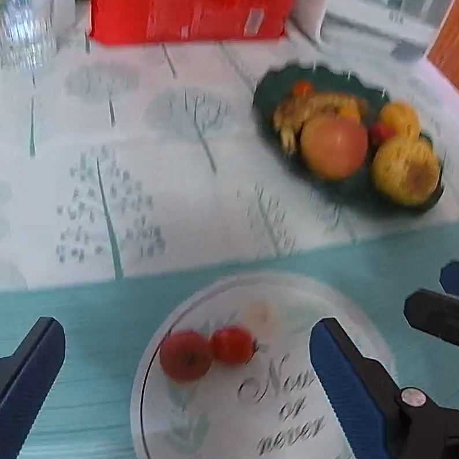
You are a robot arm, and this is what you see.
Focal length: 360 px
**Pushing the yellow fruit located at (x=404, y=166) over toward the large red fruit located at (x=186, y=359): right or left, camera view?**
Left

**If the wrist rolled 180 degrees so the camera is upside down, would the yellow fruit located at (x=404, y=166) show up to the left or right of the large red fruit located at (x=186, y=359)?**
Left

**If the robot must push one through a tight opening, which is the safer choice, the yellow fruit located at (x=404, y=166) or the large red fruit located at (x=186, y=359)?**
The large red fruit

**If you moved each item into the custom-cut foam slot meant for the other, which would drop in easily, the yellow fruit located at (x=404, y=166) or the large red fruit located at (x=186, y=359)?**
The large red fruit

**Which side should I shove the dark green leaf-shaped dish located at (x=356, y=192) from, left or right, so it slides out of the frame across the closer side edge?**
Left

